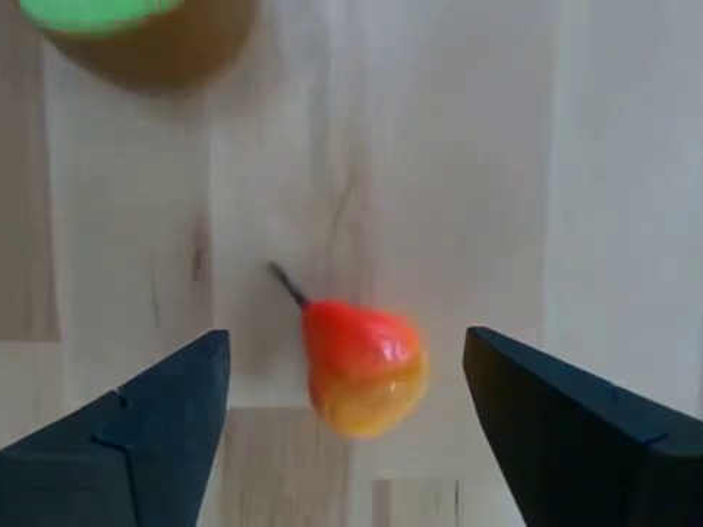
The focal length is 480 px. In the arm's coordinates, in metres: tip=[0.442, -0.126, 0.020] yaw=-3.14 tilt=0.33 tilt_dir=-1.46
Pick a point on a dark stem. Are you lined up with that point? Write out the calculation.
Dark stem: pixel (277, 271)
Where the gripper would land: (356, 344)
Gap right in the image ~ -0.020 m
Gap up in the image ~ 0.016 m
Image right, in the arm's axes = (cos(yaw), sin(yaw)) = (cos(-3.14), sin(-3.14)) = (-1.000, -0.002)
Image up, in the arm's axes = (-sin(yaw), cos(yaw)) = (0.002, -1.000)
Move = gap right * image right + gap up * image up = -0.020 * (-1.000, -0.002) + 0.016 * (0.002, -1.000) = (0.020, -0.016) m
Target = tip + move = (0.442, -0.126) + (0.020, -0.016) = (0.462, -0.142) m
Length of the move = sqrt(0.020**2 + (-0.016)**2) = 0.026 m
Lined up (within 0.02 m)? 0.026 >= 0.02, so no
